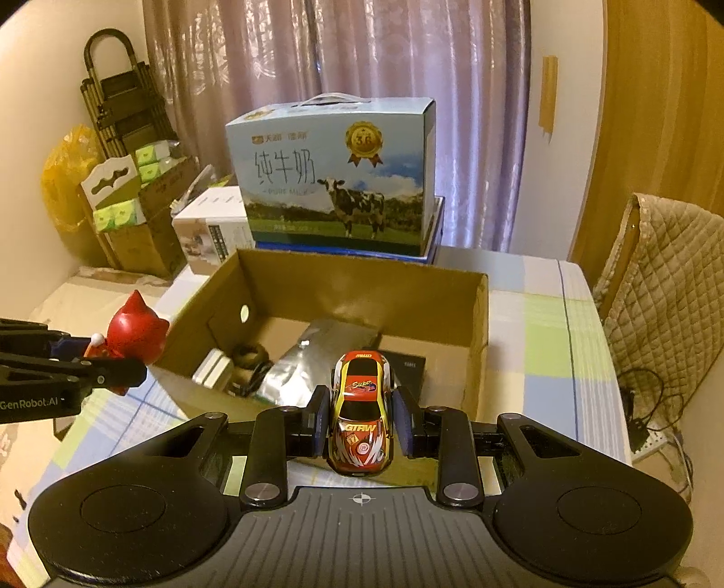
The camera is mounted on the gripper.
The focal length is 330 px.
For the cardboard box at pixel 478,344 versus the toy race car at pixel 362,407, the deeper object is the cardboard box.
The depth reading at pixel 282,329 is 51 centimeters.
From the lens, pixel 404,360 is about 39 centimeters away.
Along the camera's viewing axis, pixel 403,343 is 47 centimeters out.
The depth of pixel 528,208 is 105 centimeters.
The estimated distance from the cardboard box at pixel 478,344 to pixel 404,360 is 10 centimeters.
